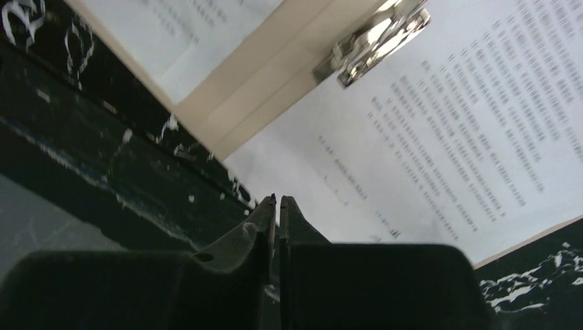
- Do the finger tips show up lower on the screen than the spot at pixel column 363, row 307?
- No.
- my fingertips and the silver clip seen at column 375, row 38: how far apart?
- I'd put it at 137mm.
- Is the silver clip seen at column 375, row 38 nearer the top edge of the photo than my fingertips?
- Yes.
